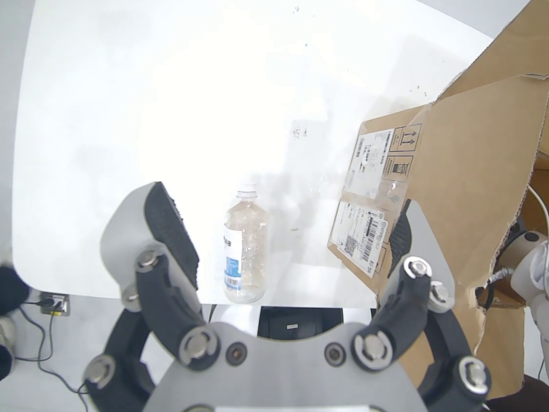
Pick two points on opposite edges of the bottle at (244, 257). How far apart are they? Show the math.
Actual size ≈ 18.5 cm
Edge pixels: (244, 303), (246, 182)
Apparent size = √((246 - 244)² + (303 - 182)²) = 121 px
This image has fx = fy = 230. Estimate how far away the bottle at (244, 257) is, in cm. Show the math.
Distance = focal length × actual size / apparent size = 230 × 18.5 / 121 = 35.2 cm
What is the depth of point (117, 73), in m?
0.315
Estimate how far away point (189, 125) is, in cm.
34.8
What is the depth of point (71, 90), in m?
0.304
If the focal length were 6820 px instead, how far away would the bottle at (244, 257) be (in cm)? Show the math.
Distance = focal length × actual size / apparent size = 6820 × 18.5 / 121 = 1042.7 cm
